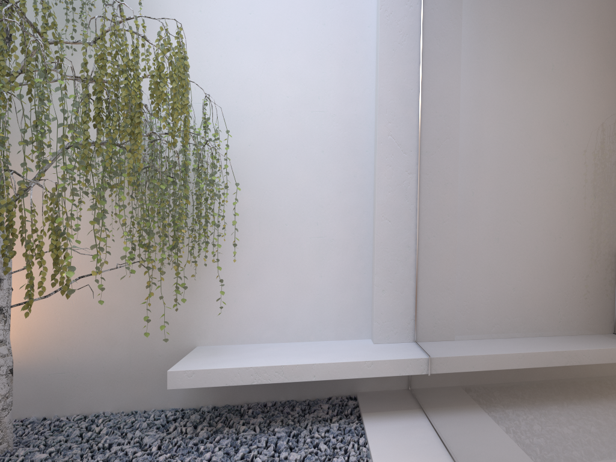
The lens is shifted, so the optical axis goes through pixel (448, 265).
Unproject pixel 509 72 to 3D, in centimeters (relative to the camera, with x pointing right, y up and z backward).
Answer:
(20, 69, -182)

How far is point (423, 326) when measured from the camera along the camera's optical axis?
129 inches

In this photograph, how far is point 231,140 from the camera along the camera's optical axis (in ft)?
11.2

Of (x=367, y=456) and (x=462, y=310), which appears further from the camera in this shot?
(x=367, y=456)

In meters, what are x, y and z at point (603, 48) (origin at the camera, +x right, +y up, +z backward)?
(0.36, 0.52, -1.21)

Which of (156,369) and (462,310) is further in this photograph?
(156,369)

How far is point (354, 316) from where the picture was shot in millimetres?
3657

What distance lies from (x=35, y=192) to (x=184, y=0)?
153 cm

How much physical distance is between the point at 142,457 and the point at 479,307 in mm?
1914

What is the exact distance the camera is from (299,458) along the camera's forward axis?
8.54 feet

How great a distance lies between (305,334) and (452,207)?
1.62 m

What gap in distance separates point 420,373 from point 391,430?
14.5 inches

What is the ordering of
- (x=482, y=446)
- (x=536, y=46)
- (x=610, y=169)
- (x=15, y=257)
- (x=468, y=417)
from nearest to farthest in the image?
(x=610, y=169), (x=536, y=46), (x=482, y=446), (x=468, y=417), (x=15, y=257)

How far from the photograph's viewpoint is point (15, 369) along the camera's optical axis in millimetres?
3156

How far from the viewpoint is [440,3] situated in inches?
115

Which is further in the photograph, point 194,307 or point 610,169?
point 194,307

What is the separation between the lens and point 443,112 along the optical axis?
2.83m

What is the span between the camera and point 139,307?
3.31 m

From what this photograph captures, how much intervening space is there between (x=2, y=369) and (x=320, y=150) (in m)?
2.15

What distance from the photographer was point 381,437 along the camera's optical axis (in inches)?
111

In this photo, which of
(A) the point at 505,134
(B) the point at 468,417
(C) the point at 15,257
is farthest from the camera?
(C) the point at 15,257

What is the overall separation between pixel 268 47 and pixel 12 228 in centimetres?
210

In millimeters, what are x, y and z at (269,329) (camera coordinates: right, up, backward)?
(-1248, -446, -3519)
